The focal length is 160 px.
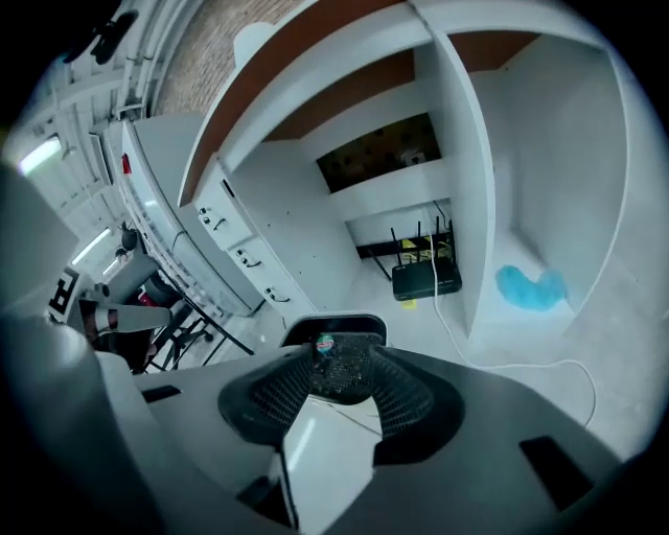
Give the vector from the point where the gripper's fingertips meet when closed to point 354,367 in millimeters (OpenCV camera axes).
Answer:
(46, 163, 206)

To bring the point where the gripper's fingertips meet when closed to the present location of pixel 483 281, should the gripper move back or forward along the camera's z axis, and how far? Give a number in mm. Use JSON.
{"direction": "forward", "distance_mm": 130}

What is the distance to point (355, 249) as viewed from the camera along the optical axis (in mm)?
883

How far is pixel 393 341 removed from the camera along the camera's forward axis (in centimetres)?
47.8

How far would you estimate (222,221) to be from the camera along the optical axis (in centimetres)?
41.6

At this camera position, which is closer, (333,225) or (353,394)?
(353,394)

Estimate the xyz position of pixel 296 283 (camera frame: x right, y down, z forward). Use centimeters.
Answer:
(-13.5, 5.0, 51.1)

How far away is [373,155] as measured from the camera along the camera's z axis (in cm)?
61.8

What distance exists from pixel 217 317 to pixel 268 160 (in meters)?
1.43

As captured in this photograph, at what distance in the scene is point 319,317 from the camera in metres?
0.40

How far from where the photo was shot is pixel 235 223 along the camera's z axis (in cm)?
40.9

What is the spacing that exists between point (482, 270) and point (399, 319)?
1.147 ft

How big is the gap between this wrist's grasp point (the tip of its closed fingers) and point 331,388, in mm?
275

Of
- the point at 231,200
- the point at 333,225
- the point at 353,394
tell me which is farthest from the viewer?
the point at 333,225

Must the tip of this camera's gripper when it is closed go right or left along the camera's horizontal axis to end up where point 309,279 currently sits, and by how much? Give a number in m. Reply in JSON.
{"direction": "left", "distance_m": 0.091}

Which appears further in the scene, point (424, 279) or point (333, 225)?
point (333, 225)

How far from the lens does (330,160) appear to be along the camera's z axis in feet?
2.30

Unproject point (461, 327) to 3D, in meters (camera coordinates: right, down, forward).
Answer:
(0.383, 0.182, 0.397)

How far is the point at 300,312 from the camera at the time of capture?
655 mm

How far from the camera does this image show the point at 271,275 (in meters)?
0.54

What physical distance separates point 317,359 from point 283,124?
2.263ft

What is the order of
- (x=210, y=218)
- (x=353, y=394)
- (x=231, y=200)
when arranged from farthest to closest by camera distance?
1. (x=210, y=218)
2. (x=231, y=200)
3. (x=353, y=394)

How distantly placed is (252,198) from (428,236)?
2.498 ft

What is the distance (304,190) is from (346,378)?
626 millimetres

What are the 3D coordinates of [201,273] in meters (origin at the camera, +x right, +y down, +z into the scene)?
(-0.831, 0.028, 0.792)

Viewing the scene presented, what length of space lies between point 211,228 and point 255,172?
0.28 meters

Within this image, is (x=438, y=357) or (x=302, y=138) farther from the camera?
(x=302, y=138)
